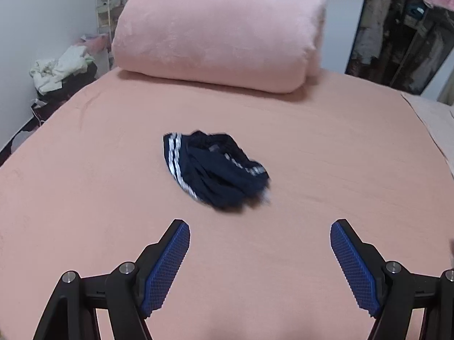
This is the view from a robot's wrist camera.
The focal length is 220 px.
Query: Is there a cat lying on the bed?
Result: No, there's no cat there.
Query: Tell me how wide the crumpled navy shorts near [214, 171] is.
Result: 5.5 in
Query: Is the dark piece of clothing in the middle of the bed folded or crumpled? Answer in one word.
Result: Crumpled
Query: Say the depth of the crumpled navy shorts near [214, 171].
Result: 15.9 in
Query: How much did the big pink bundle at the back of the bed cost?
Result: Can't tell from the photo.
